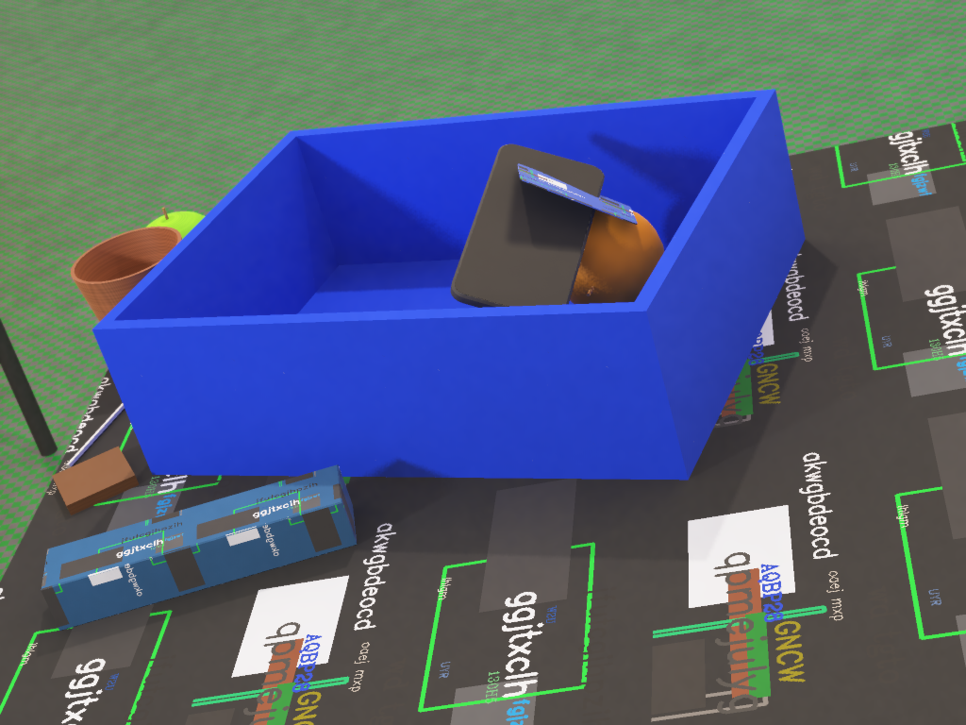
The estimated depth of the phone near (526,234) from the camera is 1277 millimeters.
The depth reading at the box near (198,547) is 1166 millimeters.
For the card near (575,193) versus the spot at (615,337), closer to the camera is the spot at (615,337).
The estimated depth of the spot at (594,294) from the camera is 1306 millimeters.
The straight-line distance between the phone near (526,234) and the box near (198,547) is 309 millimeters.
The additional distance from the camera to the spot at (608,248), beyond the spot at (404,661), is 228 millimeters.
